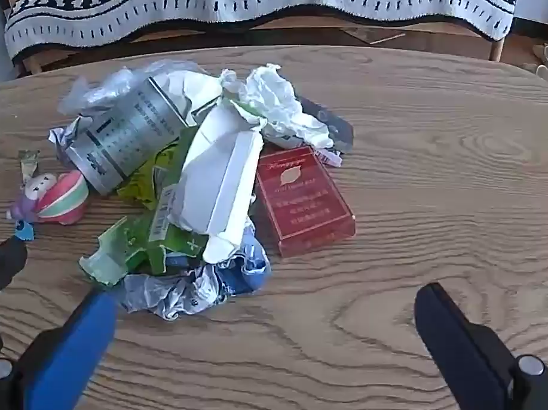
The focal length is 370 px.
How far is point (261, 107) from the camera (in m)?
0.315
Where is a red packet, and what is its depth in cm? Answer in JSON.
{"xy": [308, 214], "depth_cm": 25.5}
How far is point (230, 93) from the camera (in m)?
0.340
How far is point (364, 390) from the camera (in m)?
0.191
